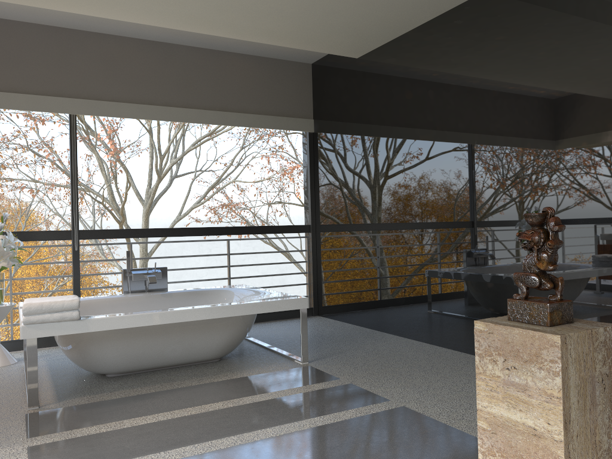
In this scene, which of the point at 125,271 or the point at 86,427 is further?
the point at 125,271

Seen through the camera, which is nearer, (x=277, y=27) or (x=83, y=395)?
(x=83, y=395)

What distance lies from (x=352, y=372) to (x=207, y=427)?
1.30 m

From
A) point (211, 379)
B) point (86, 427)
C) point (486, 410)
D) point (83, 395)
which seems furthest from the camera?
point (211, 379)

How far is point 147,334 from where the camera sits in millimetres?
3706

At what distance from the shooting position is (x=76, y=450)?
253cm

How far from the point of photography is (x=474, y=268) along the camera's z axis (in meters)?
4.14

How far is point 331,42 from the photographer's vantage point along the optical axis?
16.4ft

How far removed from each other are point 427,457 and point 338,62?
14.6 feet

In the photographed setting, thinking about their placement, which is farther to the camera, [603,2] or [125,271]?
[125,271]

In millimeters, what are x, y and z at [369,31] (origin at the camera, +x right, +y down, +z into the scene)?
(566, -1726, 4759)

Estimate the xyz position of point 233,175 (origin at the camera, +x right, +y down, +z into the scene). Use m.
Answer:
(-1.05, -0.71, 7.74)

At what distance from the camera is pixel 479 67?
406 centimetres

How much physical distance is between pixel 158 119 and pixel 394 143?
2.40 meters

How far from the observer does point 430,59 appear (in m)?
4.53

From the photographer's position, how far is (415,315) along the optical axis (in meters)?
4.76

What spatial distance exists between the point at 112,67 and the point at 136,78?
0.81 feet

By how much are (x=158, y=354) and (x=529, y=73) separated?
3285mm

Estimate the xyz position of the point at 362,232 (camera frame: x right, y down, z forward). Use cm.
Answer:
(58, 8, 546)

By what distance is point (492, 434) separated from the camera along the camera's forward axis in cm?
174

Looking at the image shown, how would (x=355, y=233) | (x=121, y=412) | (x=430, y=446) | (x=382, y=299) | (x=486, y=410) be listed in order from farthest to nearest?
(x=355, y=233), (x=382, y=299), (x=121, y=412), (x=430, y=446), (x=486, y=410)

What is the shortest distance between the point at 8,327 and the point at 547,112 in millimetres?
35733

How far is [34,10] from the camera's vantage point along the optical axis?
462cm
